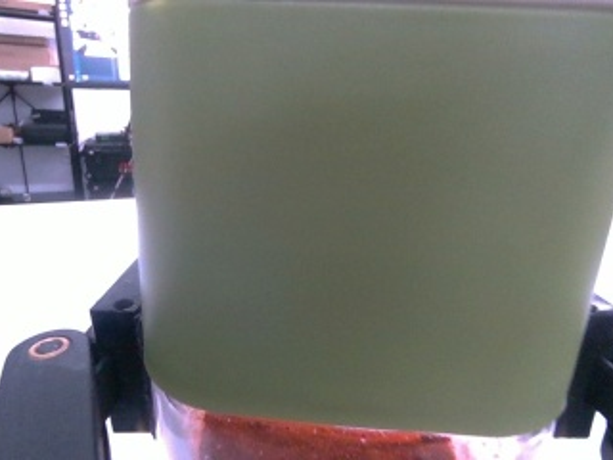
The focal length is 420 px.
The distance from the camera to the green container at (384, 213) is 0.040 m.
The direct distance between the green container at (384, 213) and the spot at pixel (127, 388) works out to 0.067 m.
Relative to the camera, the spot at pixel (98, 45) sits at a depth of 1.347 m.
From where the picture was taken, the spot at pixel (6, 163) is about 2.643 m away.
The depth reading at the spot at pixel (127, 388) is 0.080 m.
